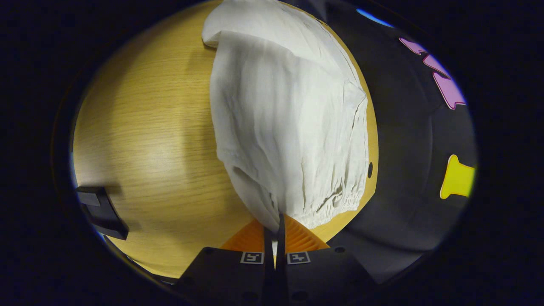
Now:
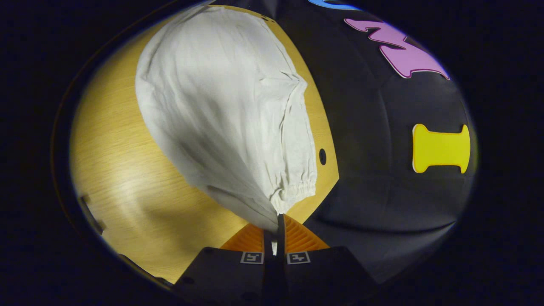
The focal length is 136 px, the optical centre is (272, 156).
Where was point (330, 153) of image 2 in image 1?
[375, 168]
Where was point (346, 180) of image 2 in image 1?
[380, 196]
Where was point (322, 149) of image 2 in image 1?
[371, 163]
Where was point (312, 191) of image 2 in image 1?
[355, 205]
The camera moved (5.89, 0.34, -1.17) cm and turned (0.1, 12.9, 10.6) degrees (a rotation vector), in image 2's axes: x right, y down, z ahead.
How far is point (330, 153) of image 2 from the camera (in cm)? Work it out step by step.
In image 1: (375, 168)
Lens distortion: too large to triangulate
Depth ~ 48.2 cm
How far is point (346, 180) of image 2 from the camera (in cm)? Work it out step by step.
In image 1: (380, 196)
Lens distortion: too large to triangulate
Depth ~ 51.4 cm
